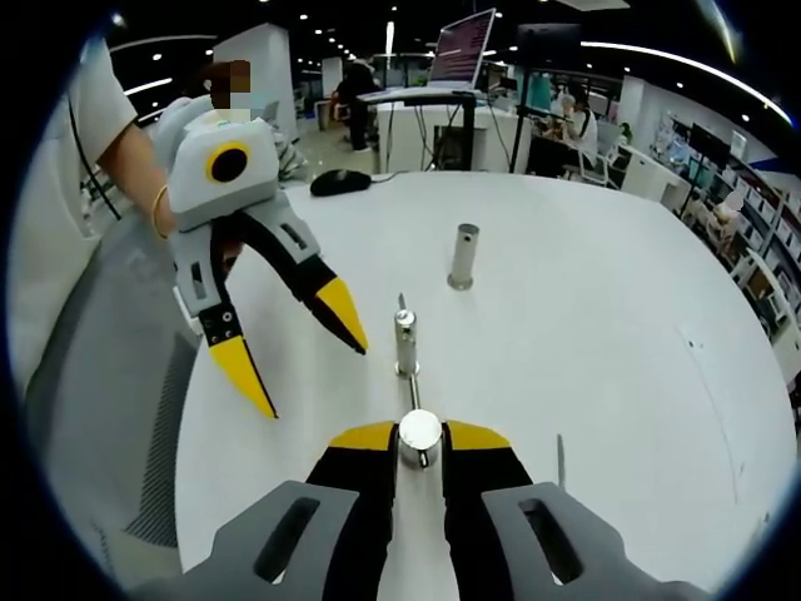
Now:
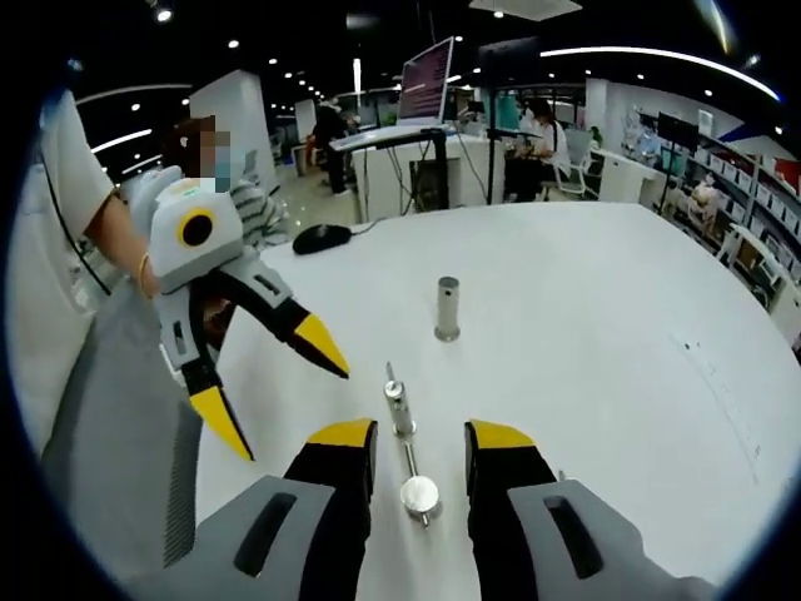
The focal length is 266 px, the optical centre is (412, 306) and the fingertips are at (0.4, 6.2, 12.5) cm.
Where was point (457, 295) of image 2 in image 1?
[475, 244]
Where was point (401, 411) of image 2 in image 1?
[408, 343]
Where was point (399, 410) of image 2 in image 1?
[407, 341]
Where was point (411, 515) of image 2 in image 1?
[406, 461]
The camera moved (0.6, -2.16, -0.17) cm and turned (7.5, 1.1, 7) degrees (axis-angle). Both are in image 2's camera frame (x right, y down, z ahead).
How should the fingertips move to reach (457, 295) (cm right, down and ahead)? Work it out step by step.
Same point in image 1: (475, 244)
Lens distortion: too large to triangulate
Estimated depth ≈ 23.4 cm
Right of the camera = (x - centre x) · depth / focal length = (457 - 412) · 23.4 / 266 = 4.0 cm
Down from the camera = (y - centre y) · depth / focal length = (295 - 306) · 23.4 / 266 = -1.0 cm
Offset = (right, down, depth) - fingertips = (4.0, -1.0, 23.4) - (0.4, 6.2, 12.5) = (3.6, -7.2, 10.9) cm
Between the fingers? no
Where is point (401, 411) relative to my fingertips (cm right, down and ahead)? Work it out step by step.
Same point in image 1: (408, 343)
Lens distortion: too large to triangulate
Estimated depth ≈ 16.0 cm
Right of the camera ≈ -0.8 cm
Down from the camera ≈ 6.7 cm
Offset = (right, down, depth) - fingertips = (-0.8, 6.7, 16.0) - (0.4, 6.2, 12.5) = (-1.2, 0.5, 3.5) cm
Between the fingers? no
